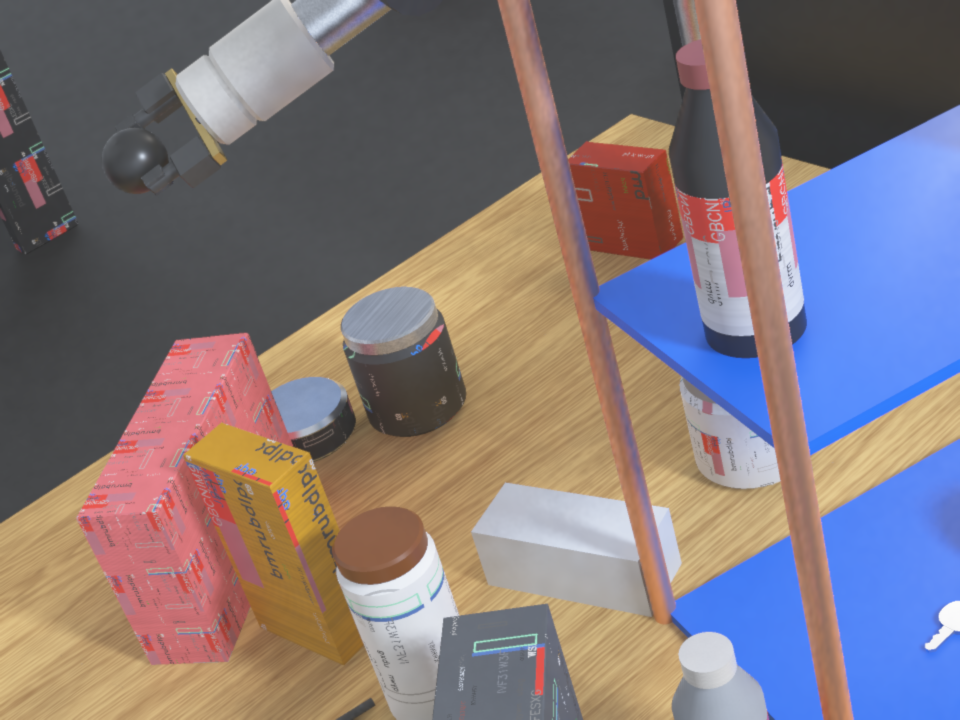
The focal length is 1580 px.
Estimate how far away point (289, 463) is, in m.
1.043
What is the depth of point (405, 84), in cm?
346.0
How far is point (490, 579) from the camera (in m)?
1.147
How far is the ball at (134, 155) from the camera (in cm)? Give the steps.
Actual size ≈ 4.1 cm
Edge pixels: (115, 185), (150, 133)
Size in pixels = √((150 − 115)² + (185 − 133)²) = 63 px
Distance from the camera = focal length × actual size / size in pixels = 1580 × 4.1 / 63 = 102.8 cm
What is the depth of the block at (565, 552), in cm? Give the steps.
Actual size ≈ 7.5 cm
Edge pixels: (557, 598), (577, 494)
Size in pixels = √((577 − 557)² + (598 − 494)²) = 106 px
Distance from the camera = focal length × actual size / size in pixels = 1580 × 7.5 / 106 = 111.8 cm
